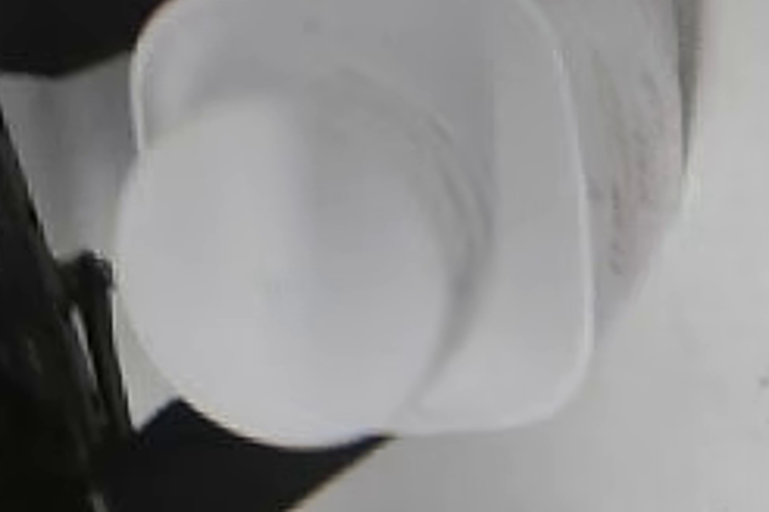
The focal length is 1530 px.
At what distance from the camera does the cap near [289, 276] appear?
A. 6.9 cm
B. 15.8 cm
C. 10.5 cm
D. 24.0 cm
B. 15.8 cm
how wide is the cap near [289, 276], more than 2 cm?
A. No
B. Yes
B. Yes
